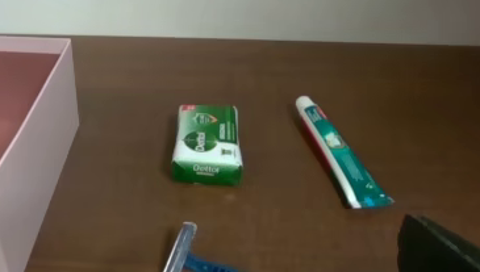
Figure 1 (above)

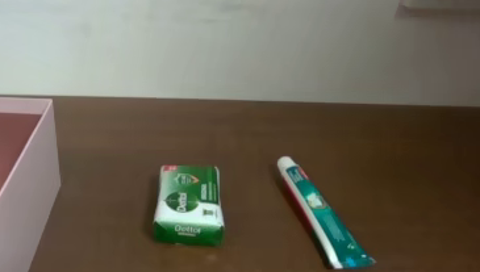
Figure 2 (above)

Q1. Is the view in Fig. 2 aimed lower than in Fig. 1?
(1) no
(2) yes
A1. 1

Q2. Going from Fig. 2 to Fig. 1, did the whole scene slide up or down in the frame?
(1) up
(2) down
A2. 1

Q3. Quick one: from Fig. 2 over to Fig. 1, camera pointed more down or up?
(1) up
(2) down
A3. 2

